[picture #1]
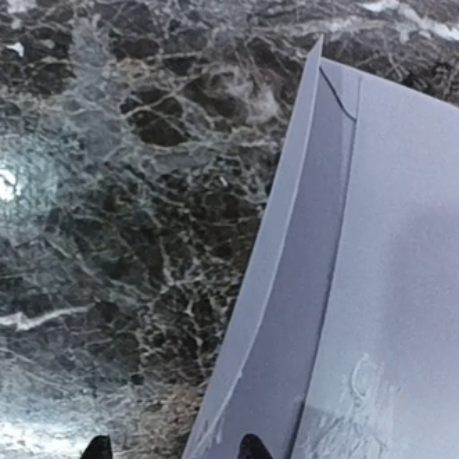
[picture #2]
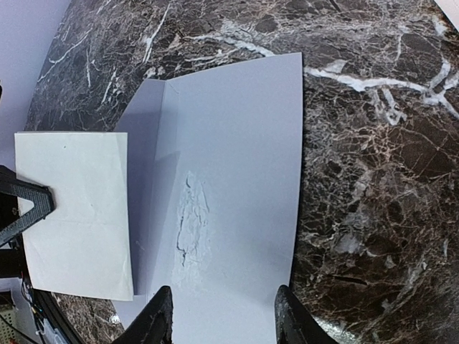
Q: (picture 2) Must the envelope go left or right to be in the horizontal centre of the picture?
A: right
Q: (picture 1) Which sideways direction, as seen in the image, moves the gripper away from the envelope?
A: left
